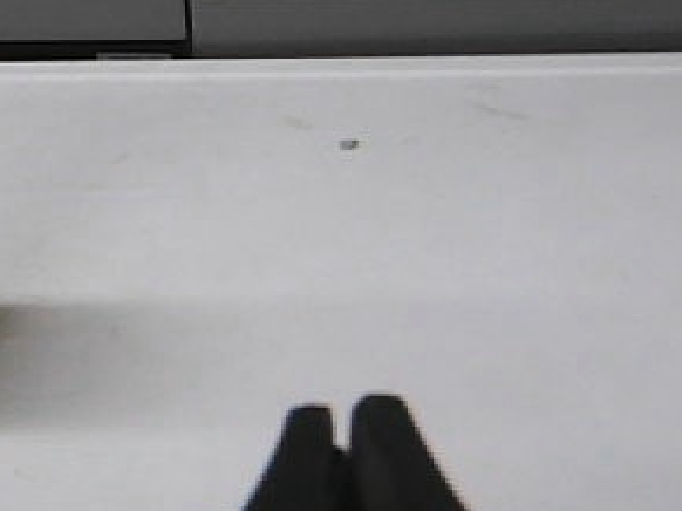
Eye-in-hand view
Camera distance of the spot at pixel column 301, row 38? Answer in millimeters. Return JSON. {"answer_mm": 586}
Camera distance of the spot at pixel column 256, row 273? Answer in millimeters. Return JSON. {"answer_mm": 427}
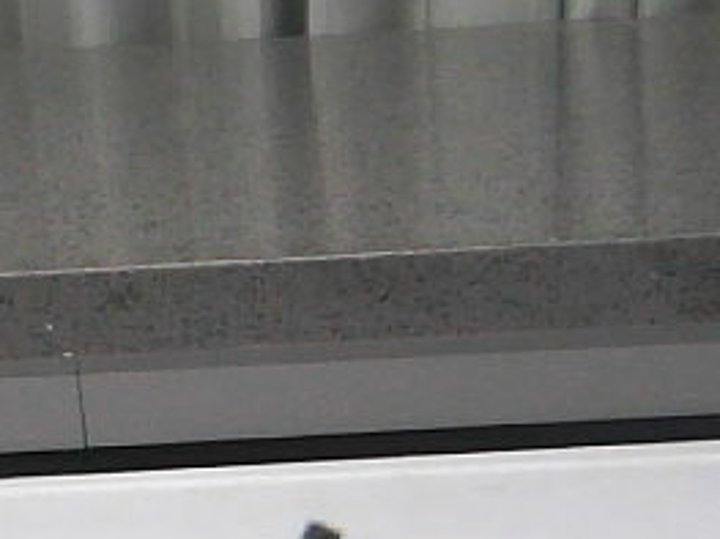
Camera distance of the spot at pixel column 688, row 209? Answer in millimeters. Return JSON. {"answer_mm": 592}
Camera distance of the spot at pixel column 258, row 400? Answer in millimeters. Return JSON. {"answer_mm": 578}
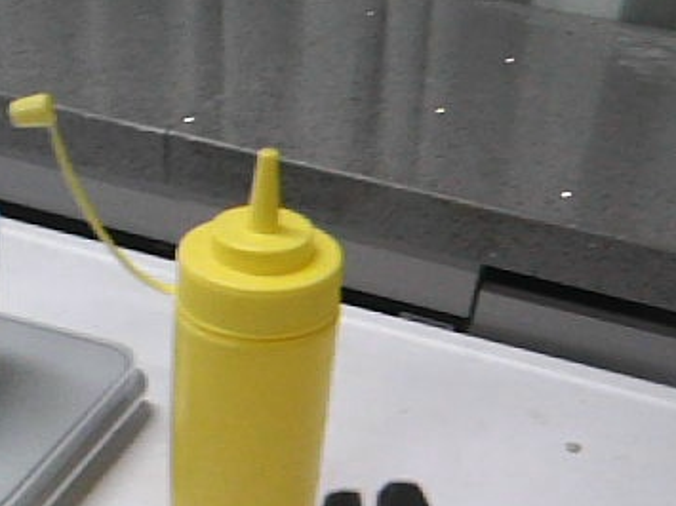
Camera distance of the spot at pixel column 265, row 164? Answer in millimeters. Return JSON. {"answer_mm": 330}
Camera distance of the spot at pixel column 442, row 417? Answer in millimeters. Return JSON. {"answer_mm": 539}
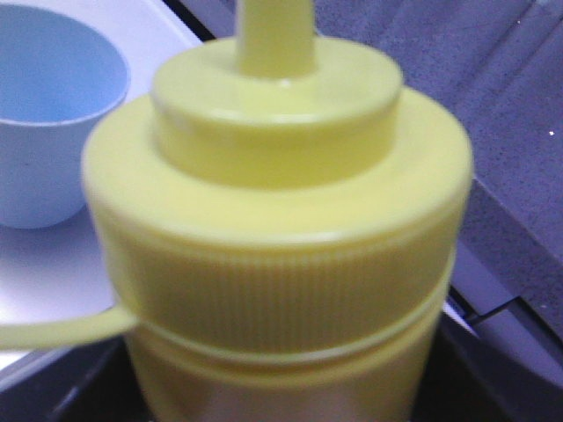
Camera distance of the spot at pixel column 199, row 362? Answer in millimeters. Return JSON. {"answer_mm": 65}
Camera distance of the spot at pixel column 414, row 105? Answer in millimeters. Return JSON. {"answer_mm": 84}
